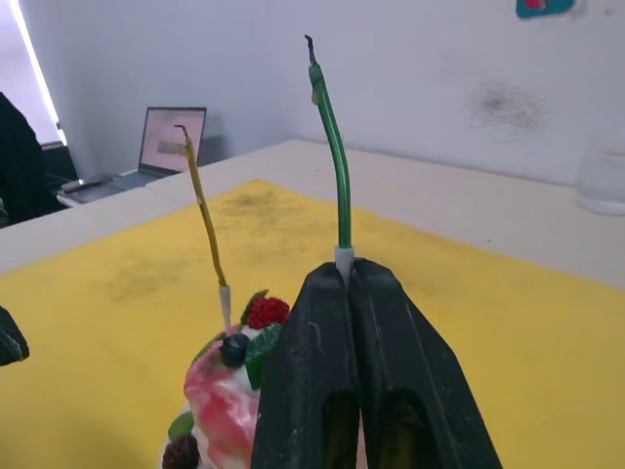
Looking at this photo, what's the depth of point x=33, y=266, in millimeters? 422 millimeters
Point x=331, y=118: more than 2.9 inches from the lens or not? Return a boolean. True
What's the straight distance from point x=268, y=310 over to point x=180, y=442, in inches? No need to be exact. 3 inches
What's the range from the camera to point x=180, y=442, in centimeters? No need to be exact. 19 centimeters
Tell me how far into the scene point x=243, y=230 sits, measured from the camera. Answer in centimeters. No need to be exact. 47 centimeters
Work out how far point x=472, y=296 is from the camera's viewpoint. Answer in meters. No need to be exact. 0.31 meters
